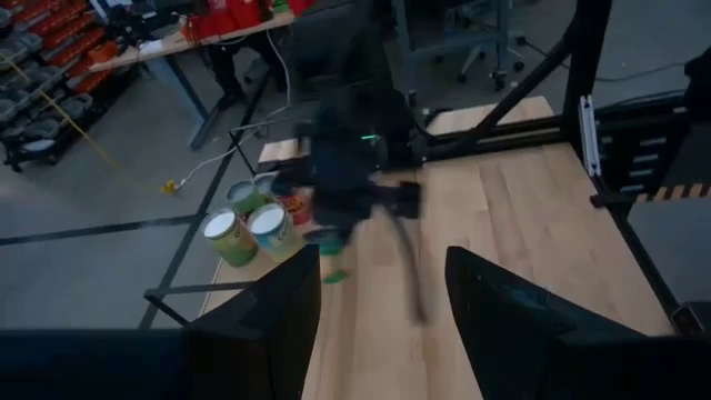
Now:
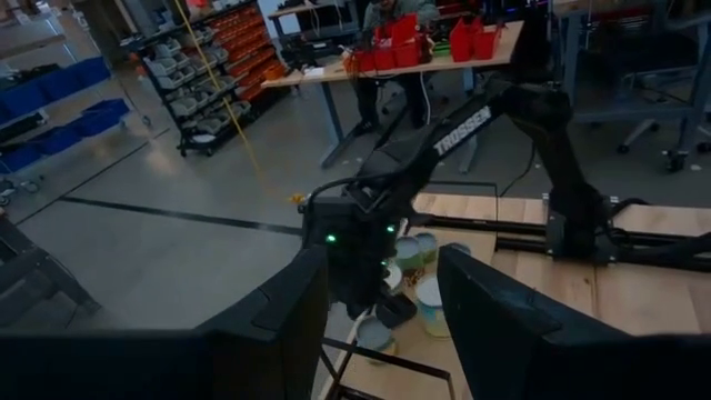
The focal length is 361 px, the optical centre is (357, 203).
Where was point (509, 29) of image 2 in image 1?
out of view
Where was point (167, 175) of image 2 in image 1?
out of view
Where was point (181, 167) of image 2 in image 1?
[17, 184]
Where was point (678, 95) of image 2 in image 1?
[491, 23]
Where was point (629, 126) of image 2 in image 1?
[464, 57]
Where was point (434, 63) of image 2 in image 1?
[276, 20]
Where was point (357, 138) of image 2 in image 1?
[223, 112]
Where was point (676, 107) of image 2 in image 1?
[489, 34]
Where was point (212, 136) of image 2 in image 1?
[50, 140]
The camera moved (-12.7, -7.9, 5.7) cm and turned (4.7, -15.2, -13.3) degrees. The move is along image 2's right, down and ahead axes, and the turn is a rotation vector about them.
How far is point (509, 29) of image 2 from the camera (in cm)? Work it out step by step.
In image 1: out of view, so can't triangulate
Depth ≈ 232.1 cm
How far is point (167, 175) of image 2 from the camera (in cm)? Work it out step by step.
In image 1: out of view, so can't triangulate
Depth ≈ 381.1 cm
